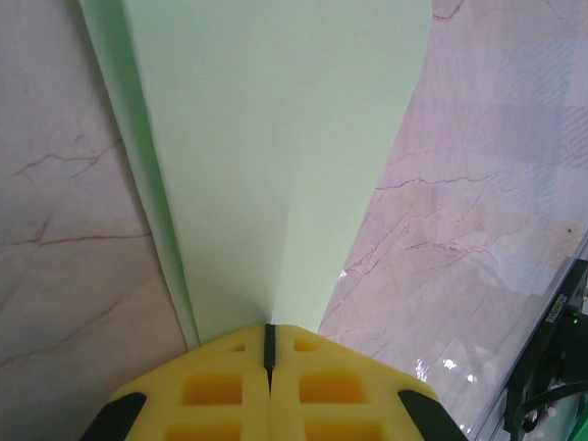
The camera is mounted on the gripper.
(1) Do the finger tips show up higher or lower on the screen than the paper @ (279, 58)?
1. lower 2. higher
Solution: 1
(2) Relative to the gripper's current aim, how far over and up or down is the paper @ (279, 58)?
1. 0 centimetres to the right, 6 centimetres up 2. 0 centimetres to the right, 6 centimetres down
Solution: 1
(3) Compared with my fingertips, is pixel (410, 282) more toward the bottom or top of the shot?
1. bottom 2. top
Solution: 2
